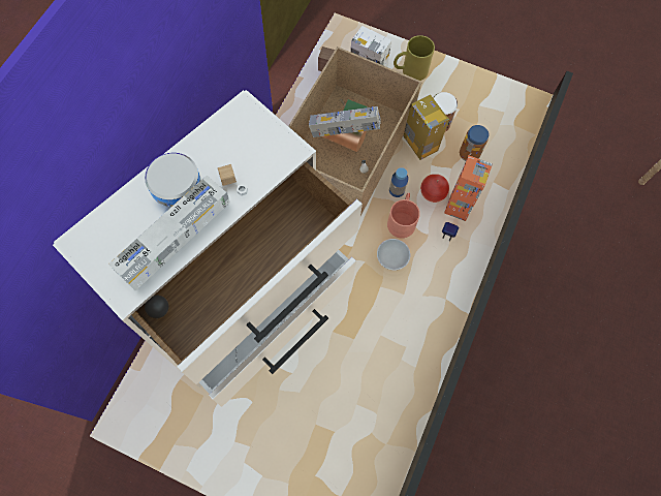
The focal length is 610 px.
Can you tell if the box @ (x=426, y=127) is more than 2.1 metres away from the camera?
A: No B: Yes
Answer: A
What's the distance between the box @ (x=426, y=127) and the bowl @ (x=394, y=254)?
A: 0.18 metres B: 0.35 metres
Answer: B
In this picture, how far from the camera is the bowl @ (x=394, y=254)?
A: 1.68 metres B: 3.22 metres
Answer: A
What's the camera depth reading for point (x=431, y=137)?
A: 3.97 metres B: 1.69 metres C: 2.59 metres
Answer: B
